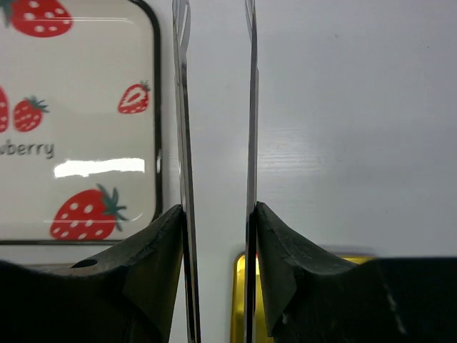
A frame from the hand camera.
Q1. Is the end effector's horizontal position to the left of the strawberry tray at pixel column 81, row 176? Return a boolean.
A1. False

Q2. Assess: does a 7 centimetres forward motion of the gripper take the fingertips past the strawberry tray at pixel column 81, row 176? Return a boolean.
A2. False

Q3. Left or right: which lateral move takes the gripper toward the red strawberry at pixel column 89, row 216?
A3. Left

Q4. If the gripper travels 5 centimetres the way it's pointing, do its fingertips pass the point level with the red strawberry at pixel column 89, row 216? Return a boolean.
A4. False

